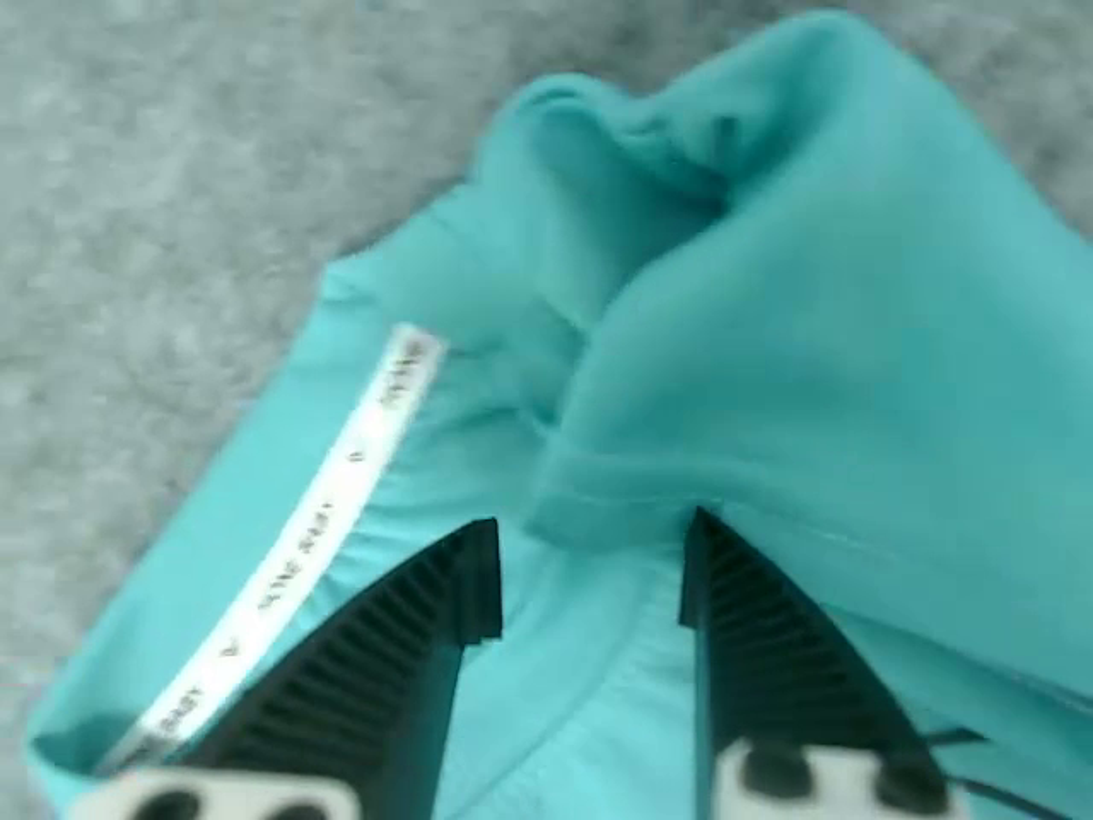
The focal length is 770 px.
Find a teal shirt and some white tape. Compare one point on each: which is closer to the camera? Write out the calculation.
Teal shirt: pixel (820, 308), depth ≈ 11.4 cm
White tape: pixel (325, 513), depth ≈ 14.6 cm
Compare the depths: 11.4 < 14.6
Closer to the camera: teal shirt
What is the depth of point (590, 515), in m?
0.129
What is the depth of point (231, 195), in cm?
14.2
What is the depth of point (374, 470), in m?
0.143
